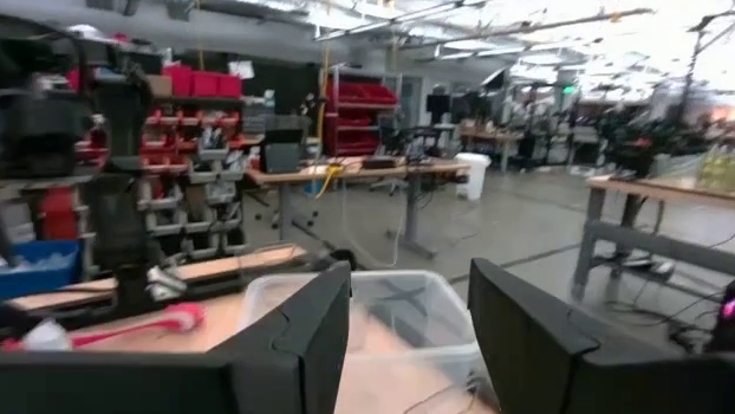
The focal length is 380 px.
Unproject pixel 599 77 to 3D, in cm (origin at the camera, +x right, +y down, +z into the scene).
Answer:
(327.1, -182.4, 534.0)

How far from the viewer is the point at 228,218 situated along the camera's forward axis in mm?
2340

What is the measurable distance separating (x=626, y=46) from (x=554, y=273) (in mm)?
3922

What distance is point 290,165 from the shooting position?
2.458 meters

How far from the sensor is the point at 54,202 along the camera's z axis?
2.152 metres

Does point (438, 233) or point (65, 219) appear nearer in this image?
point (65, 219)

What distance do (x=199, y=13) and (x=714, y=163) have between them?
17.520 feet

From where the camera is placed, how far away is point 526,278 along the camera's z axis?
285.2cm

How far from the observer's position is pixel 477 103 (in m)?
6.073

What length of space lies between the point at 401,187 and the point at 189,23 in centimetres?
340.0

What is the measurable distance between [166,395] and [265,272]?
31.92 inches

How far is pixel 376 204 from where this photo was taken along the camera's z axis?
4740mm

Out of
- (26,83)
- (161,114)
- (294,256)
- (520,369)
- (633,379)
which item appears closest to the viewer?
(633,379)

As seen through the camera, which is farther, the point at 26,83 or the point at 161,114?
the point at 161,114

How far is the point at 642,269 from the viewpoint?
2.383m

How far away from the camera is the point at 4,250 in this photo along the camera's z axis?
33.6 cm

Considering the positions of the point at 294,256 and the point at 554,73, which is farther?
the point at 554,73

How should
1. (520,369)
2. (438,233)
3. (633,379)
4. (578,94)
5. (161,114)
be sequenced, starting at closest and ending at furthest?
(633,379)
(520,369)
(161,114)
(438,233)
(578,94)

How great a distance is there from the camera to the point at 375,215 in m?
4.292

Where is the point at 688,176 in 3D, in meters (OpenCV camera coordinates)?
(1.932, -0.182, 2.272)

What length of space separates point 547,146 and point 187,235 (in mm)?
5565

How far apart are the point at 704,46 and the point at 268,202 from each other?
4650 mm

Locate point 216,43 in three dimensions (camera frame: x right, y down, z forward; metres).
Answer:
(-1.946, -2.113, 4.932)
